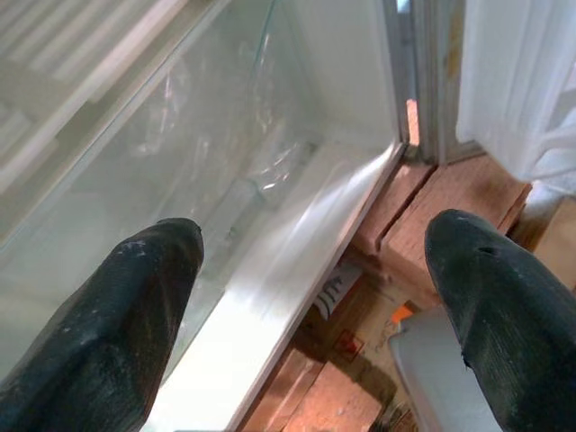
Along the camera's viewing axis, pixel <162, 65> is 23.3 cm out.
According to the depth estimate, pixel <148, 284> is 6.6 cm from the camera.
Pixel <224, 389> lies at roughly 33.0 cm from the camera.
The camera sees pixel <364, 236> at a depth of 43.0 cm.
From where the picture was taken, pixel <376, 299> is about 55.4 cm away.
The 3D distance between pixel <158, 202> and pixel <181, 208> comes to 2.3 cm.
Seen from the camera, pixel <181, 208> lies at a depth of 31.7 cm.
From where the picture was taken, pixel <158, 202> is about 29.8 cm away.
